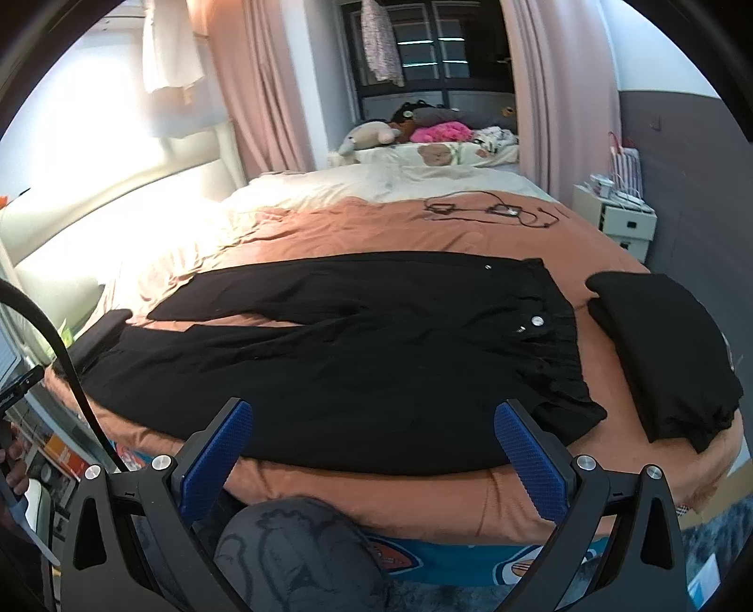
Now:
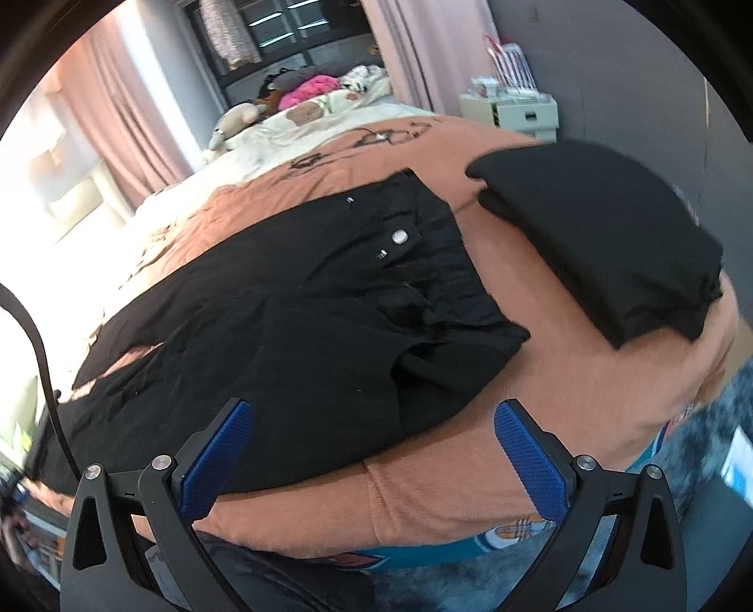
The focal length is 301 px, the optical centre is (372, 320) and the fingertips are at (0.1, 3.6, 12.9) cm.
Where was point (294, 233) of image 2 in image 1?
[438, 276]
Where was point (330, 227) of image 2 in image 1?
[472, 285]
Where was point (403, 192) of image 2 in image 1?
[534, 279]
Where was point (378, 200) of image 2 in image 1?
[513, 278]
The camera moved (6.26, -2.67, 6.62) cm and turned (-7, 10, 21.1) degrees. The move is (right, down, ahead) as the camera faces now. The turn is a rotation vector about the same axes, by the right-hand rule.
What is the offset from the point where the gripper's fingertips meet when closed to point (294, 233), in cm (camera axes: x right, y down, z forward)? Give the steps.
Same point in image 1: (438, 276)
Lens distortion: too large to triangulate
Depth by eye ≈ 30.5 cm
Right of the camera ≈ -8.4 cm
Down from the camera ≈ -9.3 cm
Offset = (right, down, depth) - fingertips = (-8.4, -9.3, 30.5) - (0.1, 3.6, 12.9) = (-8.5, -12.9, 17.6) cm
Between the fingers? no
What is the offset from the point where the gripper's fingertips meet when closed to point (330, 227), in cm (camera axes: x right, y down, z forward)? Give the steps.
Same point in image 1: (472, 285)
Lens distortion: too large to triangulate
Depth by eye ≈ 29.1 cm
Right of the camera ≈ -4.3 cm
Down from the camera ≈ -9.4 cm
Offset = (right, down, depth) - fingertips = (-4.3, -9.4, 29.1) - (0.1, 3.6, 12.9) = (-4.4, -13.0, 16.2) cm
Between the fingers? no
